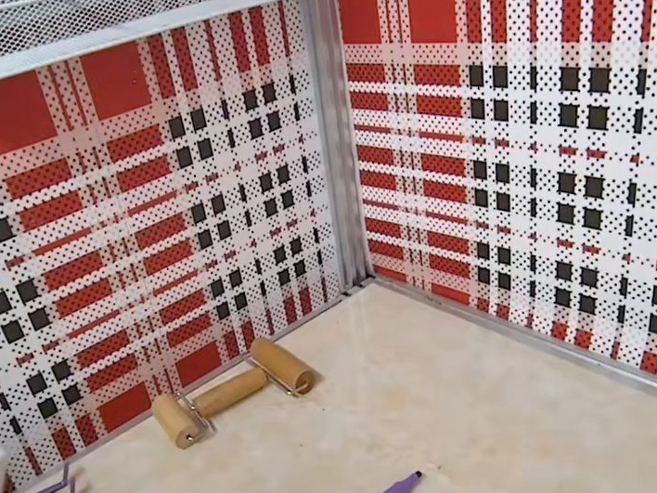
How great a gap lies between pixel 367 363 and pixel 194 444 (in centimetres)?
22.6

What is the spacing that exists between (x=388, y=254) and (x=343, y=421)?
0.345m

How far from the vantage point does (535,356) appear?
0.713 m

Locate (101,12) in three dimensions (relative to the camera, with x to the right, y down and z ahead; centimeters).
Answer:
(-21.7, -20.1, 62.4)

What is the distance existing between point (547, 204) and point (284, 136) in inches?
13.62

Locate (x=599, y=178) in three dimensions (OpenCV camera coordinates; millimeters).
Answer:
(275, -57, 671)

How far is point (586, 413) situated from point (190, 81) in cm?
55.2

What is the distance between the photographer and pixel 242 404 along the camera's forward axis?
27.90 inches

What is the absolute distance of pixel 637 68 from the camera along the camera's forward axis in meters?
0.607

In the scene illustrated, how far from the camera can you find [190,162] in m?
0.778

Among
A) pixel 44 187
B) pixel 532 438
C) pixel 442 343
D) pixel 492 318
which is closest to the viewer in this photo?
pixel 532 438

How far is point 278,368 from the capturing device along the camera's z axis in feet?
2.404

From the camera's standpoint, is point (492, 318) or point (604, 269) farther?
point (492, 318)

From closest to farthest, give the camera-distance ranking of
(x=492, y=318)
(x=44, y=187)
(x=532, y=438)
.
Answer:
(x=532, y=438) → (x=44, y=187) → (x=492, y=318)

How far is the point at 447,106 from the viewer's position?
777 millimetres

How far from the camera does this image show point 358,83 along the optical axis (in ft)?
2.858

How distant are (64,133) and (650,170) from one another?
58.8 cm

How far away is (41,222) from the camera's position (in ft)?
2.201

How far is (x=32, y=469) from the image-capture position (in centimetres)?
70.8

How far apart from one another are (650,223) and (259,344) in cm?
44.6

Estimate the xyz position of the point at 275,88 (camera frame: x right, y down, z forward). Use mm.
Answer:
(-71, -181, 841)

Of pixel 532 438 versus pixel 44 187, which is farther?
pixel 44 187

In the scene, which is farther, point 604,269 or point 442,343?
point 442,343
